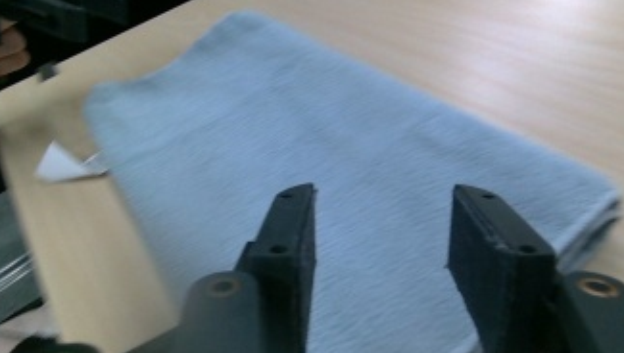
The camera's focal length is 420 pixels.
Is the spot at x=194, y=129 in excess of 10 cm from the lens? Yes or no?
yes
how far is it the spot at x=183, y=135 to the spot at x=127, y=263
approx. 11.9 cm
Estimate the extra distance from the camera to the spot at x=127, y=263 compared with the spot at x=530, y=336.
approx. 19.7 cm
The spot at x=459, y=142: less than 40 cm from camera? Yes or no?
yes
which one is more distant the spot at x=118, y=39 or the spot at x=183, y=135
the spot at x=118, y=39
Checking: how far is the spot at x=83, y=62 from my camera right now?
approx. 53.4 cm
